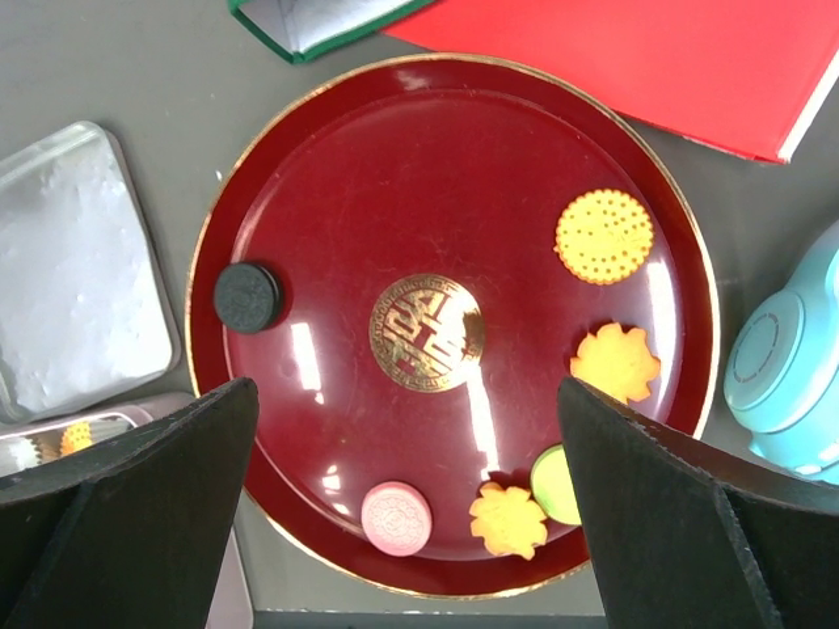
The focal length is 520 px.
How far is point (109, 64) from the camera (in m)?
0.354
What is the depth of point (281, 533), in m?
0.314
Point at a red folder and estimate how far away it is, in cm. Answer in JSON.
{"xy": [736, 75], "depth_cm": 23.1}
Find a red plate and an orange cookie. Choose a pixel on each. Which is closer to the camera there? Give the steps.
Red plate: at (417, 180), depth ≈ 29.8 cm
Orange cookie: at (612, 361), depth ≈ 26.2 cm
Comparison: 26.2 < 29.8
Closer: orange cookie
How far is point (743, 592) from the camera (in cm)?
6.6
